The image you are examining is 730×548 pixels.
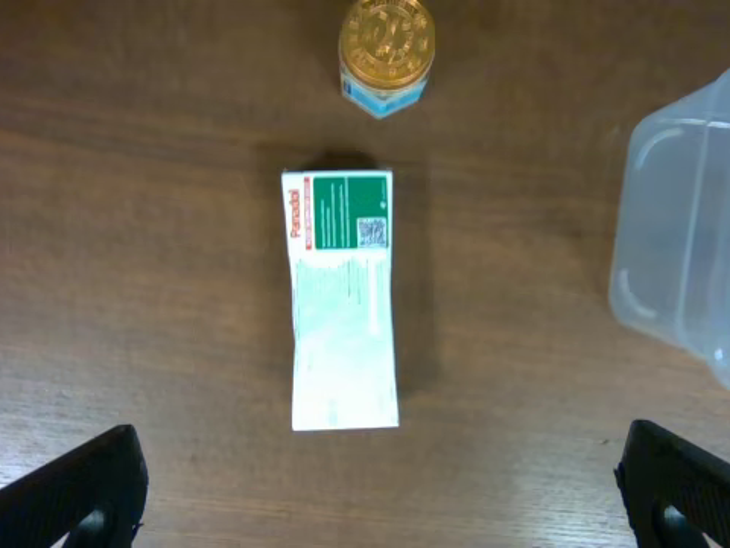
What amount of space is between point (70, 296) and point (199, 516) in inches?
5.25

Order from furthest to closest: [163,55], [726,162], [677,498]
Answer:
[163,55] → [726,162] → [677,498]

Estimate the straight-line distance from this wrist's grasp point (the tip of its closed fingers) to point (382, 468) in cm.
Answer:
18.4

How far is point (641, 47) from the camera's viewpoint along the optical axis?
0.827ft

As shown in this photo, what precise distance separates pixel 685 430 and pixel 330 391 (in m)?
0.20

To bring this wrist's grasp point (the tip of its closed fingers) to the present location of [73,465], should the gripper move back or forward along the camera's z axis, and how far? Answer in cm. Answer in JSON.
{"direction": "back", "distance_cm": 1.7}

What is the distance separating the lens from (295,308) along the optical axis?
229 millimetres

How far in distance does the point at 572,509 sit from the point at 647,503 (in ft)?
0.70

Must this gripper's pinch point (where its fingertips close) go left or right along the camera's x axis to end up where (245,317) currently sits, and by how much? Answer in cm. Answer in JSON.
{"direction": "left", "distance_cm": 6.5}

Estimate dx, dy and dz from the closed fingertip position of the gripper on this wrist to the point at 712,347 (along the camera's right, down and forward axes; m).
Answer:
(0.118, -0.008, 0.071)

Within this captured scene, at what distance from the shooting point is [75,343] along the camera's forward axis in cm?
25.9

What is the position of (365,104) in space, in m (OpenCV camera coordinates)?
(0.001, -0.081, 0.238)

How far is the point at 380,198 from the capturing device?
22.8 centimetres

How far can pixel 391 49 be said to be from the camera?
0.20m

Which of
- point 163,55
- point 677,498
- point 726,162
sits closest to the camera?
point 677,498

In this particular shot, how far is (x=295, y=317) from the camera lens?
229 millimetres

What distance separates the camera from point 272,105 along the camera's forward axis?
0.828 ft

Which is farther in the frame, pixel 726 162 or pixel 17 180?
pixel 17 180

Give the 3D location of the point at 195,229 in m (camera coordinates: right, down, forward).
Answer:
(-0.086, -0.023, 0.256)

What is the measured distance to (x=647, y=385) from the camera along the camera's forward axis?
0.26 metres

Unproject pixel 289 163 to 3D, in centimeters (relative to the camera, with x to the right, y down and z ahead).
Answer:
(-3.8, -5.6, 25.4)

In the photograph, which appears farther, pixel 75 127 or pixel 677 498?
pixel 75 127

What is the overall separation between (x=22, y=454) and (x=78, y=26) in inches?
8.62

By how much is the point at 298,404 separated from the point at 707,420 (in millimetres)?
227

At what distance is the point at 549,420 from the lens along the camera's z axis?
26.4 centimetres

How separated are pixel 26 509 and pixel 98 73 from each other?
0.24 m
